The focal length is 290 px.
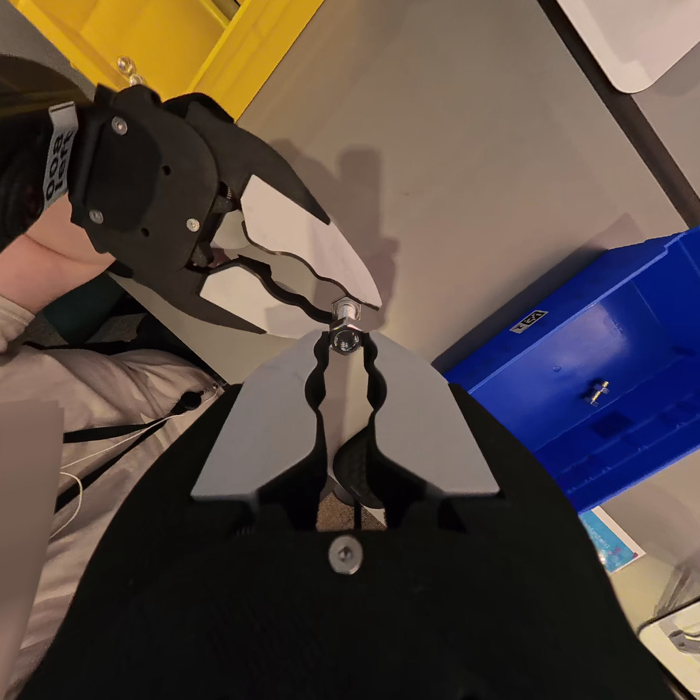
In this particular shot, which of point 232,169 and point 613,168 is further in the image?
point 613,168

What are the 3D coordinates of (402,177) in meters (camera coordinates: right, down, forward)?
(0.064, -0.211, 0.358)

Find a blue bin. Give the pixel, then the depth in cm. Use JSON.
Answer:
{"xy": [568, 378], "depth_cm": 41.0}

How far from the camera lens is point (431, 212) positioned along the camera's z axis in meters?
0.367

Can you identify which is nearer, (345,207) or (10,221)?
(10,221)

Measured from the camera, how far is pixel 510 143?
0.342 m

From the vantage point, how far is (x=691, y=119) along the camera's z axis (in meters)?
0.326

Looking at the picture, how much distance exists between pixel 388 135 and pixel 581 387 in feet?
1.378

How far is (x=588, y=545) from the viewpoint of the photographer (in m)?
0.055

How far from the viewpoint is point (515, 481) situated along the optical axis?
0.218ft

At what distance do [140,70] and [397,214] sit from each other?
34.2 centimetres

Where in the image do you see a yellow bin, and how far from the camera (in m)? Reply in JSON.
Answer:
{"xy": [159, 34], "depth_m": 0.331}

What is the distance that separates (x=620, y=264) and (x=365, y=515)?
1.415 m

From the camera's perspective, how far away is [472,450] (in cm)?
7.3

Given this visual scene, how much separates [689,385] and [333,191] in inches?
19.81

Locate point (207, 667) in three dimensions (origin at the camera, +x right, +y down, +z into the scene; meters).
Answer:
(-0.019, 0.042, 0.039)

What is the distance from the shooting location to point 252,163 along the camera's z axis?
0.433 feet

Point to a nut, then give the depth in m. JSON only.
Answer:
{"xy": [594, 397], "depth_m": 0.403}

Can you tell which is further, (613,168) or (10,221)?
(613,168)

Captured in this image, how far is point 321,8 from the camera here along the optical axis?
31.9cm
